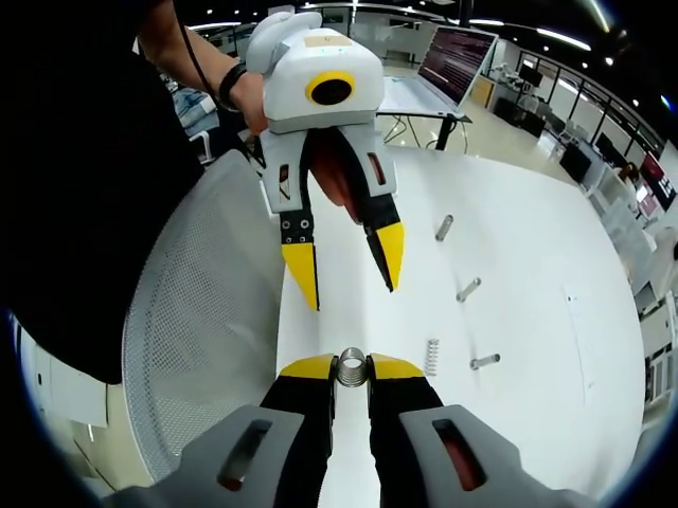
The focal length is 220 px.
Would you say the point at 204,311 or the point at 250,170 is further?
the point at 250,170

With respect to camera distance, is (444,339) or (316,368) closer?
(316,368)

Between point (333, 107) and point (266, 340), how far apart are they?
357 mm

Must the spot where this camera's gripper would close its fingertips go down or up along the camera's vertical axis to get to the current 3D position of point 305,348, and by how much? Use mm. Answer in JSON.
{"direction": "down", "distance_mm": 57}

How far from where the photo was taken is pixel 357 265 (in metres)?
0.347

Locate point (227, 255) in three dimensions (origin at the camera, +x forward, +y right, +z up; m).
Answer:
(0.290, -0.173, 0.004)

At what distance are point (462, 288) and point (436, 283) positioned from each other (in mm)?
46

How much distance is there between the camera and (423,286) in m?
0.327

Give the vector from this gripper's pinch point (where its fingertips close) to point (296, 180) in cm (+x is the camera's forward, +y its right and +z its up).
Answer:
(1.4, -3.8, 11.3)

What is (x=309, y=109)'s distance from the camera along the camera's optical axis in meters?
0.110

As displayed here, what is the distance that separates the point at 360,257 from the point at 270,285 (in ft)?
0.539

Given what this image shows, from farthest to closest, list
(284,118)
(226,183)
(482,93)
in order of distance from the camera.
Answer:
(482,93) → (226,183) → (284,118)

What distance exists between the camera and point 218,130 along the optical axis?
1112 millimetres

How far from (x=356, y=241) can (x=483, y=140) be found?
10.206ft

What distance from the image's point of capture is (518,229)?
403mm

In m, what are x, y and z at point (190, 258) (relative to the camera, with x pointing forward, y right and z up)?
(0.229, -0.195, 0.000)

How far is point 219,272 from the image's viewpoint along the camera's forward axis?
0.278 m

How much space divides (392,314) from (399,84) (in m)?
0.649

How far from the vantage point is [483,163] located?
1.793 ft

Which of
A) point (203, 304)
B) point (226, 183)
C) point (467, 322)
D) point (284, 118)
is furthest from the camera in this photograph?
point (467, 322)

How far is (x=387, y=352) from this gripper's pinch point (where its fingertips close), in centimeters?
16.8

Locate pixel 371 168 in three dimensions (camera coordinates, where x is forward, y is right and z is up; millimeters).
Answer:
(147, 16, 62)

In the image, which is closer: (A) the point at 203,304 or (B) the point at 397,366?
(B) the point at 397,366

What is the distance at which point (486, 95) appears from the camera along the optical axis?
3015 mm

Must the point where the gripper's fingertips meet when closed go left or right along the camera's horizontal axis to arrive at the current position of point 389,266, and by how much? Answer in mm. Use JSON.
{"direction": "right", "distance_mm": 25}

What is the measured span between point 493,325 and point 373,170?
303 millimetres

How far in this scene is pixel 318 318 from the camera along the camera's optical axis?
0.299 metres
